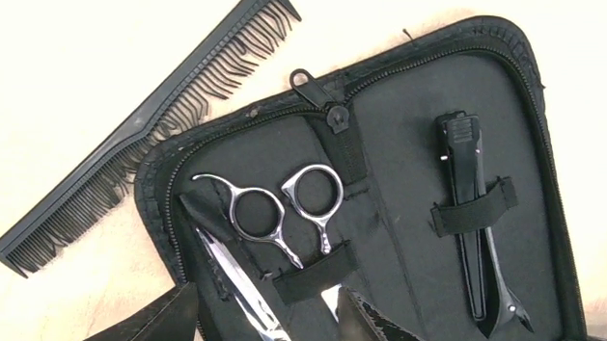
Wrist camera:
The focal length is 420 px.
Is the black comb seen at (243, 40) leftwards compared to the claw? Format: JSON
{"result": true}
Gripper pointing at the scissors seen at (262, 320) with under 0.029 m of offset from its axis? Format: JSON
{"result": false}
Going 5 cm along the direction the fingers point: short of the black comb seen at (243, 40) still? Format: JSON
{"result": true}
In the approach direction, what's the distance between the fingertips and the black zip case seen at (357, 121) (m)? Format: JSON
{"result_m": 0.090}
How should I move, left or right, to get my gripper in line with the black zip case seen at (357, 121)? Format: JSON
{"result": "right"}
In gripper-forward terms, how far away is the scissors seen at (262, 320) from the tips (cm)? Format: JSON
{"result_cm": 2.6}
